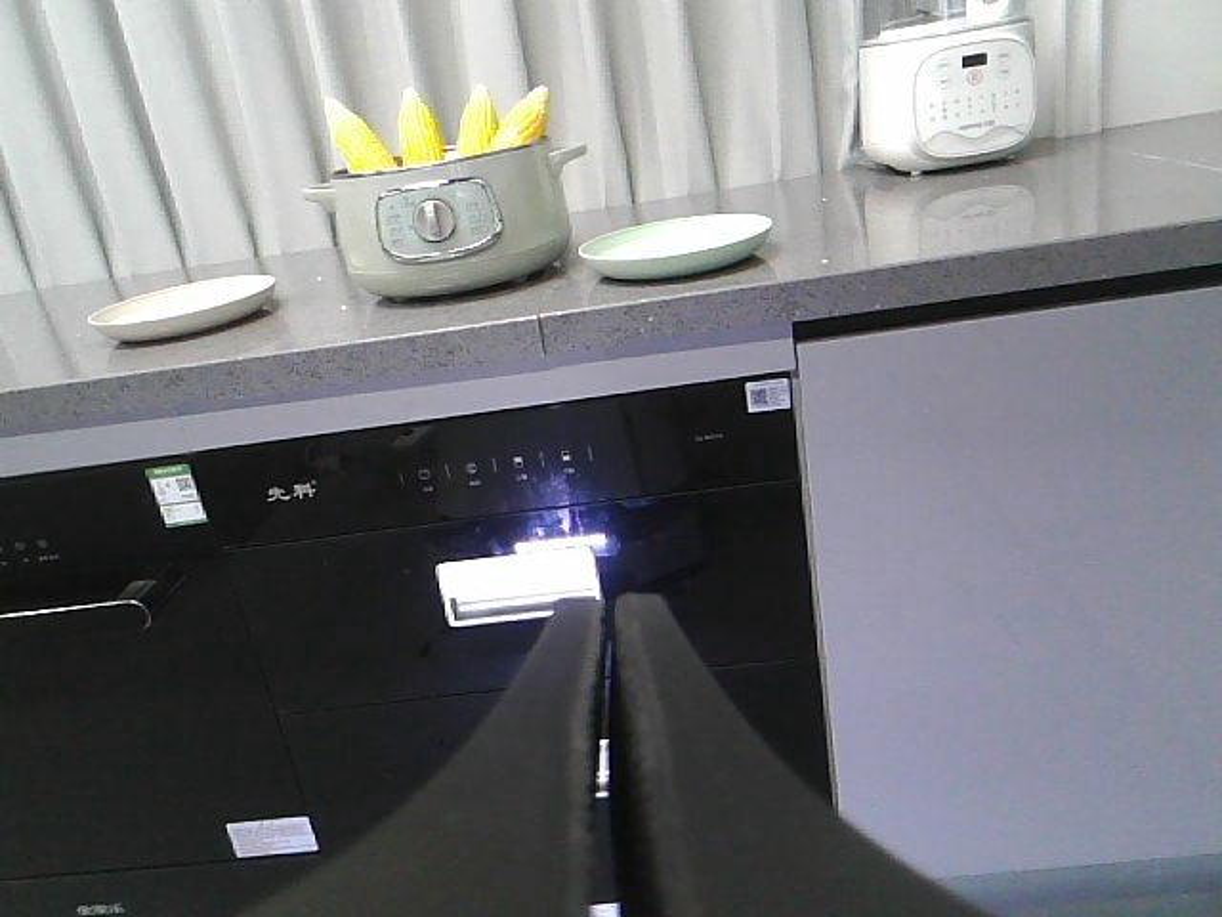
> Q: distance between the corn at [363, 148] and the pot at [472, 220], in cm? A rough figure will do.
I get 19 cm.
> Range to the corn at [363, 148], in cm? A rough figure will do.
Looks like 102 cm.
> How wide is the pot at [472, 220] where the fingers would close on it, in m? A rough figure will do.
Best guess: 0.12 m.
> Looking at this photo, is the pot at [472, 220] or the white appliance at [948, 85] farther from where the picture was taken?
The white appliance, by depth.
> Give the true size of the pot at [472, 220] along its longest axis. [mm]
around 241 mm
